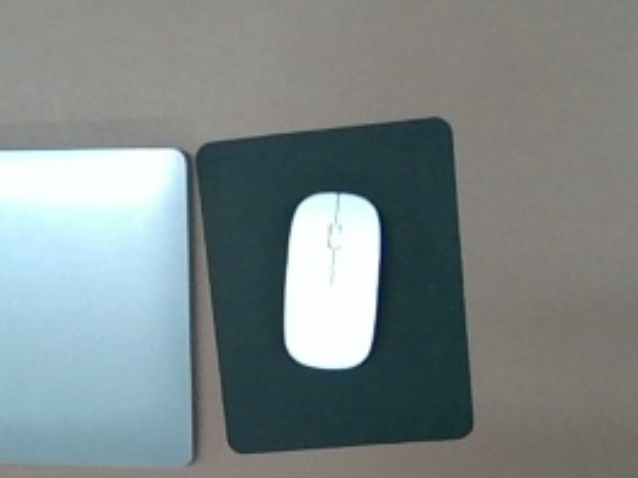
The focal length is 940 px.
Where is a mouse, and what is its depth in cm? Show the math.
Location: (331, 282)
Opposite edges: (332, 192), (332, 370)
Size in the image = 370 - 192 = 178 px
True size ≈ 11.3 cm
Distance from the camera = focal length * true size / size in the image = 940 * 11.3 / 178 = 59.7 cm
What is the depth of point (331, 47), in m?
0.592
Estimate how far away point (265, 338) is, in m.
0.623
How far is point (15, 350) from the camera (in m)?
0.633
